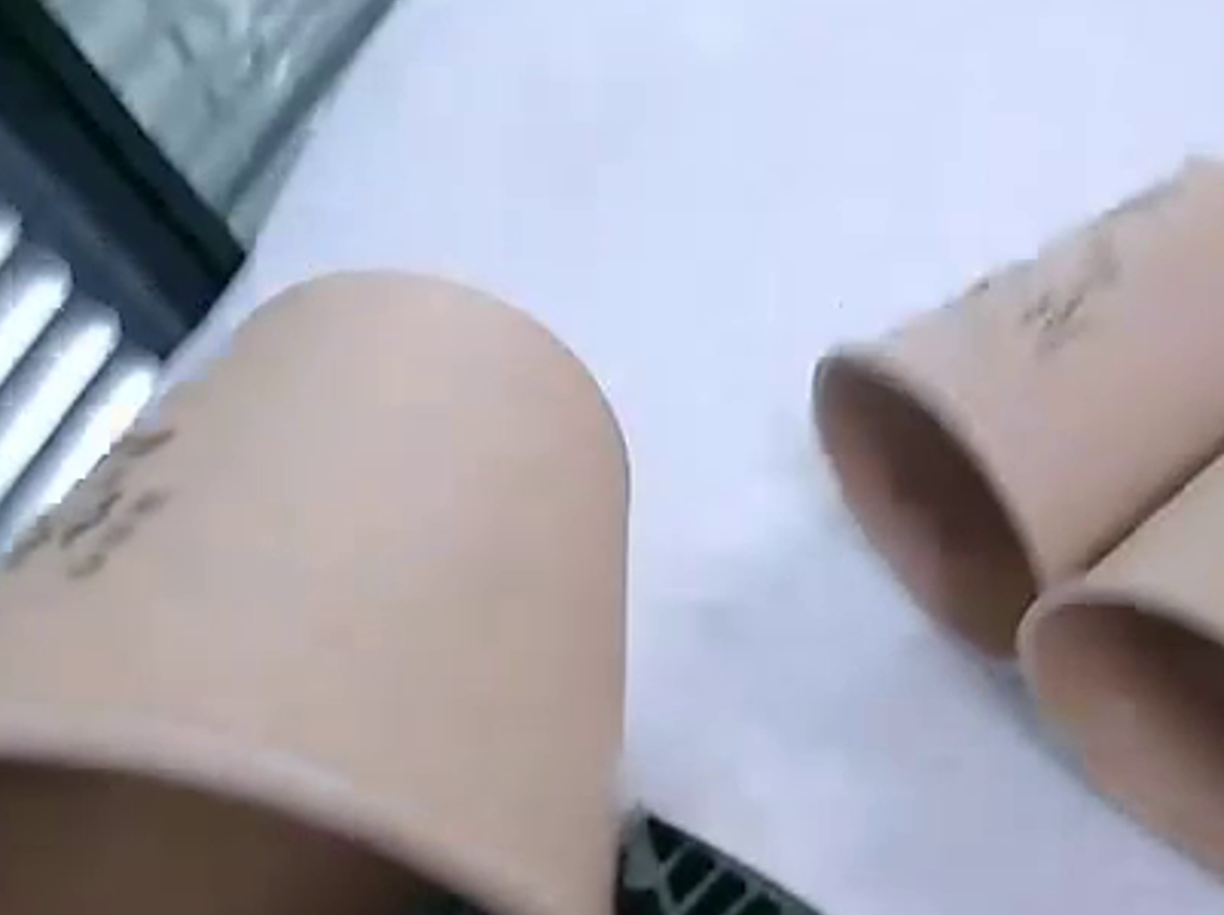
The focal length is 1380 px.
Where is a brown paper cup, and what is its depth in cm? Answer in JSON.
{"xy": [1033, 416], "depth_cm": 20.3}
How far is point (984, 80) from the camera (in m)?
0.334
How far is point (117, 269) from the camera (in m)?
0.382
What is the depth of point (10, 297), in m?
0.386
